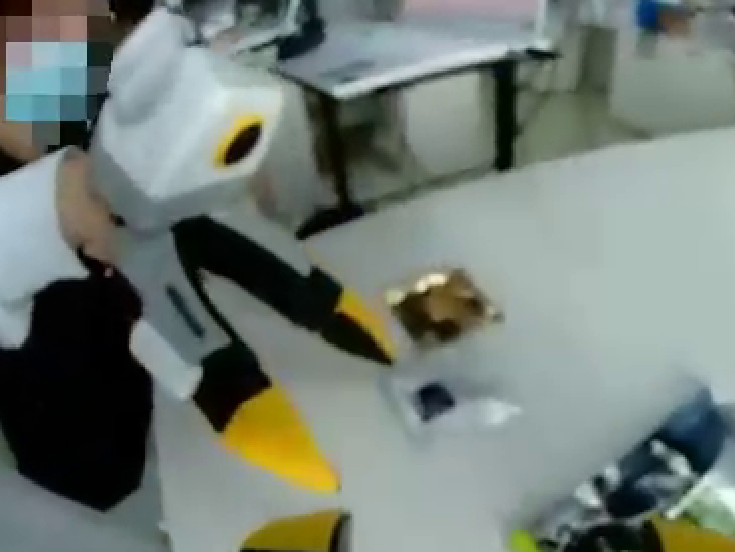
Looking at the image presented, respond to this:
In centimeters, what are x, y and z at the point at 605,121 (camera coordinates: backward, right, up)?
(-238.8, 148.9, 107.9)

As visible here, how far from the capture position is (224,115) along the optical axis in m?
0.147

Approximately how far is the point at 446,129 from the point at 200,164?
167.9 cm

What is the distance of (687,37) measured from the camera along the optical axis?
1.772 metres

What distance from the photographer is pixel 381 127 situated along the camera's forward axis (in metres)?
2.221

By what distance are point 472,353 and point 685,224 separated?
0.258 metres

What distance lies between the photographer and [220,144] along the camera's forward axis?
157 mm

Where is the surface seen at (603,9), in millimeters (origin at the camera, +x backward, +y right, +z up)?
(-2178, 1408, 1900)

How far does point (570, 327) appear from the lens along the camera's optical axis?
249 millimetres

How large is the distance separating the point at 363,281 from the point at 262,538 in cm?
24.9

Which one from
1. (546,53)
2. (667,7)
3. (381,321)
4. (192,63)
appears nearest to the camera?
(192,63)

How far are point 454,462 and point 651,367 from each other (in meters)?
0.133

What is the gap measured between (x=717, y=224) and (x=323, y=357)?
0.379 metres

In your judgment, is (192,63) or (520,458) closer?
(192,63)

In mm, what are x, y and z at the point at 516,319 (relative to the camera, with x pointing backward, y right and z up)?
(-265, 97, -28)

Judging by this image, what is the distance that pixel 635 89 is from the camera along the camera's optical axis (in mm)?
2080

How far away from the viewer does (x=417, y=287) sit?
309mm

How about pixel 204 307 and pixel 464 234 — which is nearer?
pixel 204 307

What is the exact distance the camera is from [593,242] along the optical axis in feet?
1.035

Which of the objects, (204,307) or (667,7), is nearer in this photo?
(204,307)

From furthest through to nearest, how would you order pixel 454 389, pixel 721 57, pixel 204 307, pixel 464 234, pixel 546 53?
pixel 721 57
pixel 546 53
pixel 464 234
pixel 454 389
pixel 204 307

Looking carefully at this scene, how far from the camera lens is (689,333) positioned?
22.1 centimetres

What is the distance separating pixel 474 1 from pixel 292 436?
0.549 meters
